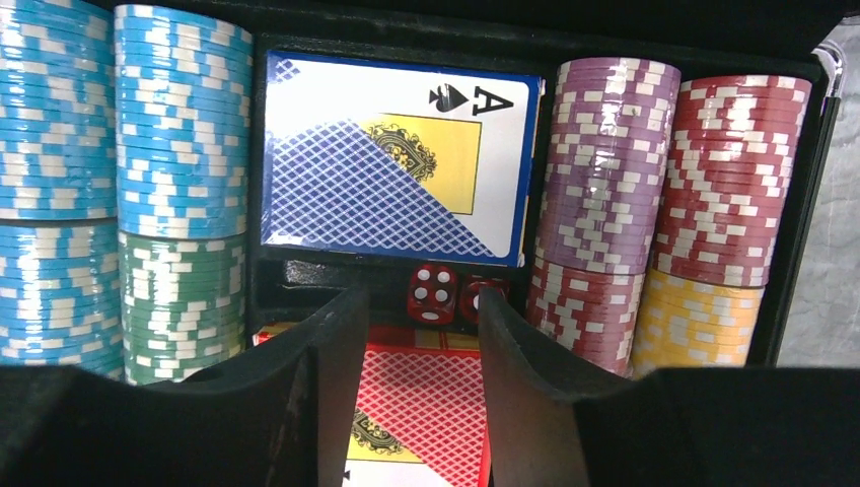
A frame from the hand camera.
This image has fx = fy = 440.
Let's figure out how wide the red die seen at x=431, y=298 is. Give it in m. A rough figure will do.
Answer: The span of the red die seen at x=431, y=298 from edge to edge is 0.02 m.
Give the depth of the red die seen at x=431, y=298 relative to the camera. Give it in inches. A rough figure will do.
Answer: The red die seen at x=431, y=298 sits 6 in from the camera.
